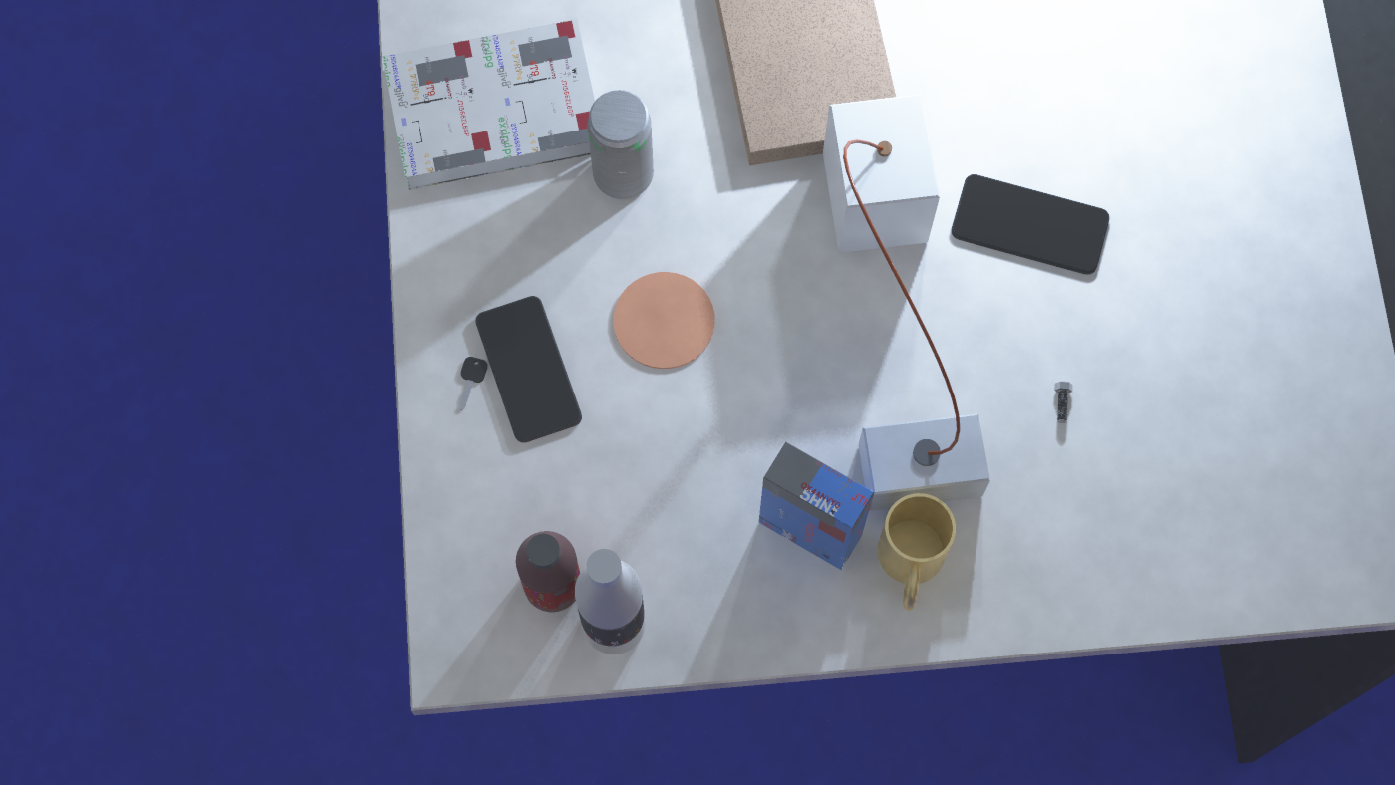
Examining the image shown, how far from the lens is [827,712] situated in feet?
9.428

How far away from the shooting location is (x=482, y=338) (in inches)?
83.97

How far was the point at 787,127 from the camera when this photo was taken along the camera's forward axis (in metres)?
2.180

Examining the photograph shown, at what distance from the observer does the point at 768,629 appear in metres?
2.048

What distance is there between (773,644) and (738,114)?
1.826ft

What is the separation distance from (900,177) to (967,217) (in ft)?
0.438

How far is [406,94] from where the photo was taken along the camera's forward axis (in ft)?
7.191

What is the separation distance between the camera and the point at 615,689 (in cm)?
203.0

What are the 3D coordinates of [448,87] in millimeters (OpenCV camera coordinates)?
(-254, -312, 2194)

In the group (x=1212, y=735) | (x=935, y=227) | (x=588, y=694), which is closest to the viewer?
(x=588, y=694)

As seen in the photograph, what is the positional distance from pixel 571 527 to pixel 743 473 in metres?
0.176

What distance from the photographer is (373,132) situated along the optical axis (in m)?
3.143

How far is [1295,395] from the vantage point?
2122 mm

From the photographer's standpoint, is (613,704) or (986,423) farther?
(613,704)

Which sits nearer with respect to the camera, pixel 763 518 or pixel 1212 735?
pixel 763 518

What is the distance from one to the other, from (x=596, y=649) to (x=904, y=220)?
515mm

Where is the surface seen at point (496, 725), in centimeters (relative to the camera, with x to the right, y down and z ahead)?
(-26.8, 44.6, 286.8)
